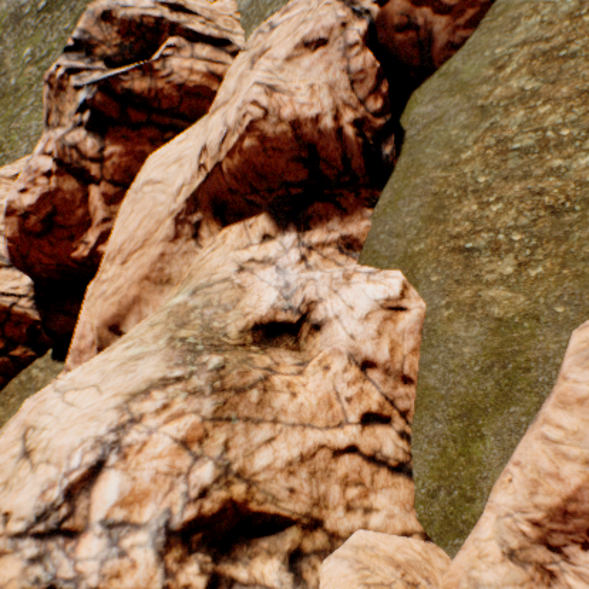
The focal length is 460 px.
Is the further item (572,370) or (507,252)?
(507,252)

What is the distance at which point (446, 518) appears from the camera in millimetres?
9007

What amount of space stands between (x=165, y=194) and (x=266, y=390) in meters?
11.3

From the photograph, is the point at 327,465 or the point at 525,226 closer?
the point at 327,465

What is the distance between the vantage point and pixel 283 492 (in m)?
8.60

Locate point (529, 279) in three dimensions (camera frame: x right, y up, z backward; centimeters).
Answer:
(544, 32, -1012)

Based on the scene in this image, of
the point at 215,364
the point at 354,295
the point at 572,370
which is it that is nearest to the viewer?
the point at 572,370

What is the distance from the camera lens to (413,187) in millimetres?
13386

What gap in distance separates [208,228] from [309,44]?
21.2 ft

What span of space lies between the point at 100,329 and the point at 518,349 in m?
15.7

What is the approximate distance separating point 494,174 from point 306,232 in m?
5.44

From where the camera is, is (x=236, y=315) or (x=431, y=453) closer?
(x=431, y=453)

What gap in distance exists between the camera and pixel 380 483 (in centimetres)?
949

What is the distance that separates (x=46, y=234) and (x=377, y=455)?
19.9m

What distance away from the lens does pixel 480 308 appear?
1054 cm

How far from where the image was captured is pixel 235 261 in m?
13.7

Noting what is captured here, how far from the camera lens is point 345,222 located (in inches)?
547

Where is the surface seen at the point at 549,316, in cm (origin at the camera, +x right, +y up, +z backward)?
(561, -50, -949)

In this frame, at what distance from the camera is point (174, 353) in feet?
33.6

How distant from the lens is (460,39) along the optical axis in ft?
50.1

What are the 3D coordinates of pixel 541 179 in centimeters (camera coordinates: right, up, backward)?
(610, 277, -1106)

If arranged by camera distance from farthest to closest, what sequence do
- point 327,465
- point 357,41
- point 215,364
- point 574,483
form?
point 357,41, point 215,364, point 327,465, point 574,483

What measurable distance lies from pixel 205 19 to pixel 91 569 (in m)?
26.5
